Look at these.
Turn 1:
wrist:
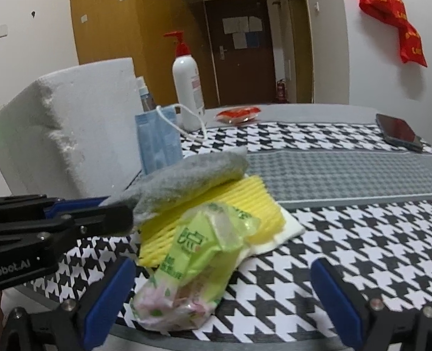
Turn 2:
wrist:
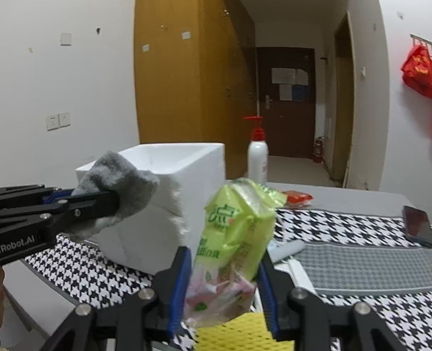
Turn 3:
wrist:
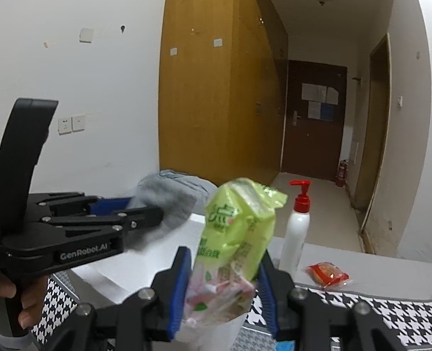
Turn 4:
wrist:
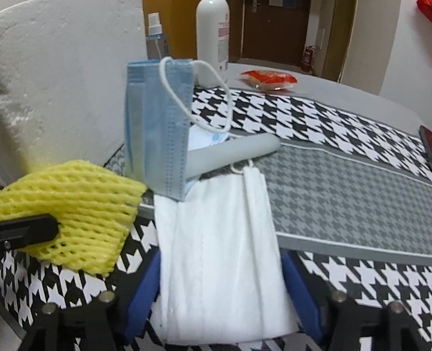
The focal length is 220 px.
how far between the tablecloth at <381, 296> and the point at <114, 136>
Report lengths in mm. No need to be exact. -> My estimate is 255 mm.
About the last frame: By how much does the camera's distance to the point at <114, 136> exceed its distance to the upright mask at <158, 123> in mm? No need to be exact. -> Looks like 68 mm.
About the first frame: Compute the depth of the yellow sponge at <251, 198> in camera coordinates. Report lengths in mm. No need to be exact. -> Estimated at 163 mm.
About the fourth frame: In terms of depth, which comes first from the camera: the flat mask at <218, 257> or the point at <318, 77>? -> Closer: the flat mask at <218, 257>
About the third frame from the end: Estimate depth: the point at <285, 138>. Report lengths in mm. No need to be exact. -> The camera is 3804 mm from the point at <285, 138>.
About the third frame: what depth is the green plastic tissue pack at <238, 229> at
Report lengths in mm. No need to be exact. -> Maybe 94 mm.
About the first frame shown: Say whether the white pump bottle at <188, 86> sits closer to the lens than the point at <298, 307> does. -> No
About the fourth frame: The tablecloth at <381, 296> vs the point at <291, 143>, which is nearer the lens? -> The tablecloth at <381, 296> is nearer.
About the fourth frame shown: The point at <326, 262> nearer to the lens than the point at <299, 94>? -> Yes
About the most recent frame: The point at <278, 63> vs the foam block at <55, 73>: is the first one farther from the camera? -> Yes
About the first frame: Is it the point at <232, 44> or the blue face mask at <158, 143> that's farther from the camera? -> My answer is the point at <232, 44>.
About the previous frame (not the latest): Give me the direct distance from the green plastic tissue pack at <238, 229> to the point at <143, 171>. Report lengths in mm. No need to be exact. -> Approximately 1594 mm.
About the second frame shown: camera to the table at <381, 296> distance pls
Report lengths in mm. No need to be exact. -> Maybe 198 mm.
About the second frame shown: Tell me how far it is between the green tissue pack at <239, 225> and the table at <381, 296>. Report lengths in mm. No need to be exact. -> approx 280 mm
